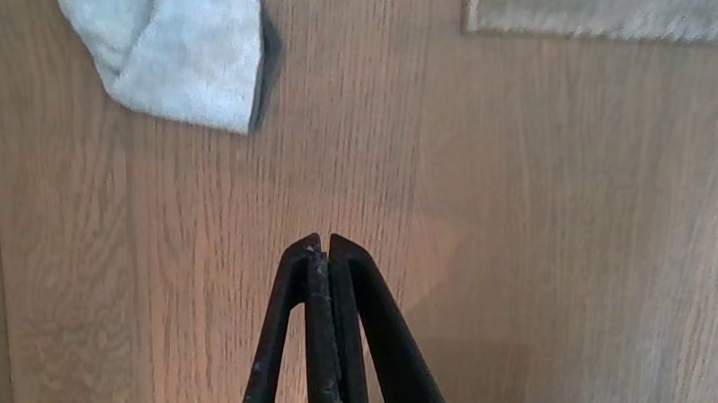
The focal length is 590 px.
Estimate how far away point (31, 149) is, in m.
0.514
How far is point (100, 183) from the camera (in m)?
0.522
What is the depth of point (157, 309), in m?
0.554
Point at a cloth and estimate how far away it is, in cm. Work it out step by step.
Position in the image: (181, 39)
Edge pixels: (84, 43), (264, 43)
Apparent size = 264 − 84 = 180 px
True size ≈ 14.4 cm
Depth = focal length × true size ÷ apparent size = 590 × 14.4 ÷ 180 = 47.2 cm
